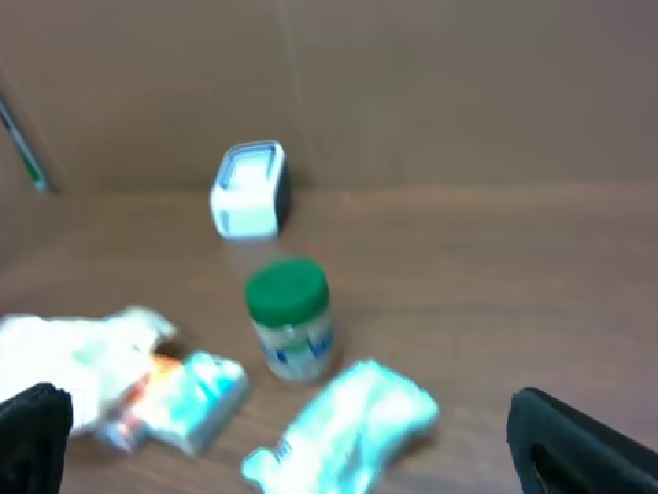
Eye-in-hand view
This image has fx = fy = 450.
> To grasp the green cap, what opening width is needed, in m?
0.062 meters
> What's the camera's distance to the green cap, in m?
0.345 meters
